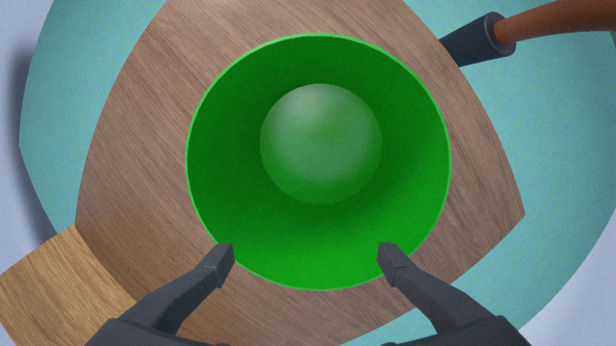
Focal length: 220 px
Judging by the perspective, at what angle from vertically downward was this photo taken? around 17 deg
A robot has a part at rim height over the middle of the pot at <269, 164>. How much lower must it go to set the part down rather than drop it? around 17.9 cm
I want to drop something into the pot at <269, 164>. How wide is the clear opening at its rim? around 22.8 cm
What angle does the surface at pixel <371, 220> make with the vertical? around 5 deg
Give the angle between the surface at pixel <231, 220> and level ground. around 89 deg
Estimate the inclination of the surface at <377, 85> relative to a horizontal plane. around 85 deg
